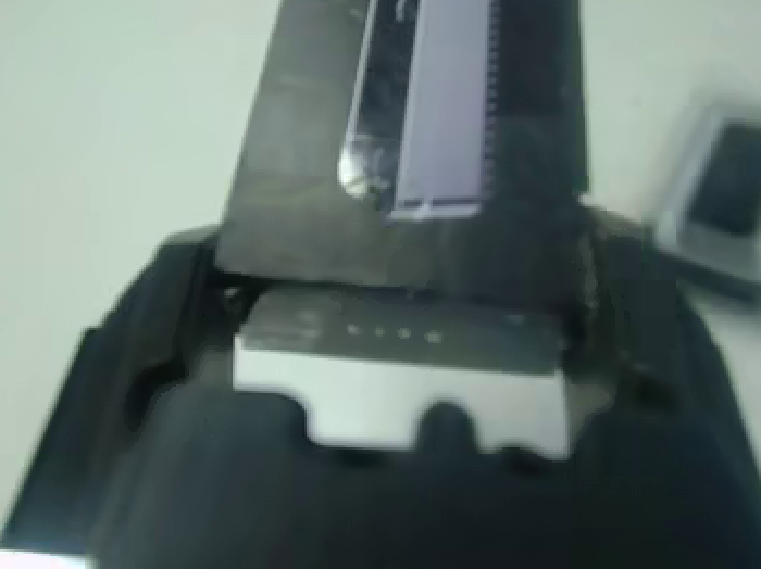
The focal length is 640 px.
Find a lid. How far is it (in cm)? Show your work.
Location: (418, 53)
Edges: (270, 47), (579, 85)
Size in the image = √((579 - 270)² + (85 - 47)²) = 311 px
Real size ≈ 5.2 cm
Depth = focal length × real size / size in the image = 640 × 5.2 / 311 = 10.7 cm
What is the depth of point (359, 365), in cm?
23.7
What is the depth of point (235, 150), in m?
0.35
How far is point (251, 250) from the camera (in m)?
0.09
